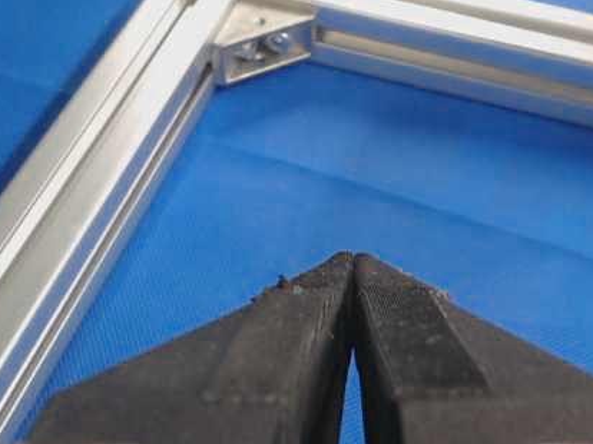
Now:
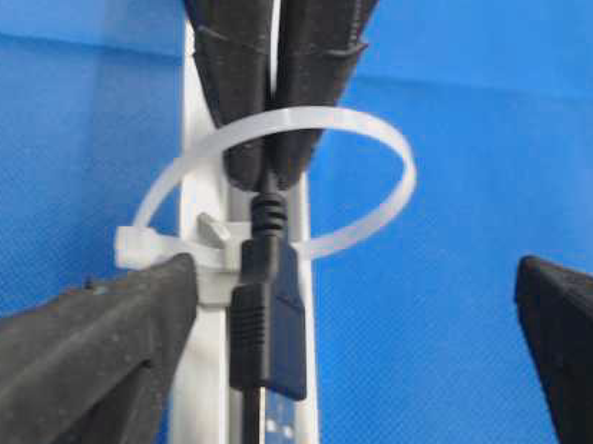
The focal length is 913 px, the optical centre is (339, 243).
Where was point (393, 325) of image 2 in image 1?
out of view
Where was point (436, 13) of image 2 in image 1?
out of view
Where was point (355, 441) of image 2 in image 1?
out of view
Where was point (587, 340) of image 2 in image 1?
on the gripper
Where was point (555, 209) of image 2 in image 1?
out of view
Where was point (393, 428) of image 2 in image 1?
out of view
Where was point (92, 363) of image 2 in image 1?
on the gripper
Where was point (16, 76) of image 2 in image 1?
out of view
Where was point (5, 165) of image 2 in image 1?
out of view
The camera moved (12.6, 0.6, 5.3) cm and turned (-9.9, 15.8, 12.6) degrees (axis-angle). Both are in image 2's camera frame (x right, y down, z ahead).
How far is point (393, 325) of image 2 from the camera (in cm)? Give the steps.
Match in image 1: out of view, so can't triangulate
Depth by eye ≈ 22.8 cm
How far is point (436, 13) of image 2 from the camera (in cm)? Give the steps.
Match in image 1: out of view, so can't triangulate
Depth by eye ≈ 29.0 cm
